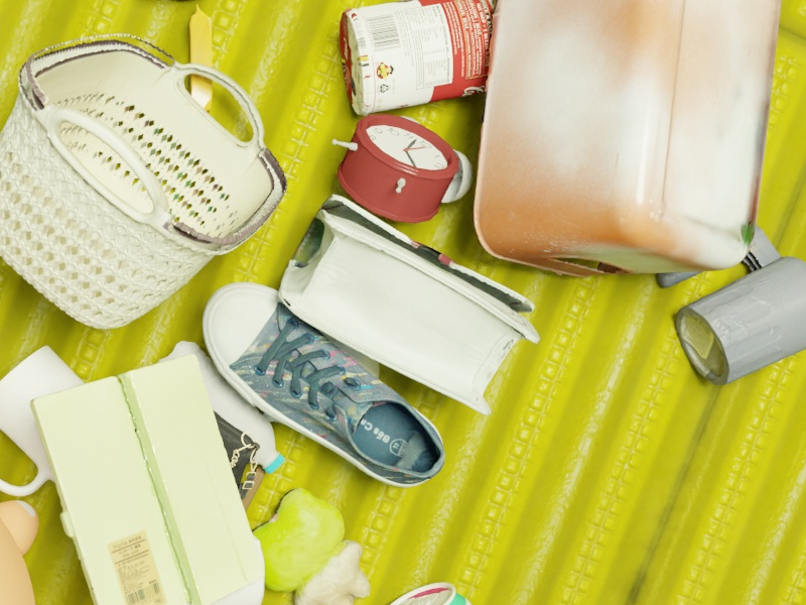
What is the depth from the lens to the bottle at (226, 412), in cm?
79.7
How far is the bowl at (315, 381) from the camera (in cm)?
80.1
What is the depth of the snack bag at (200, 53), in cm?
79.2
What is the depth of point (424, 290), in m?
0.71
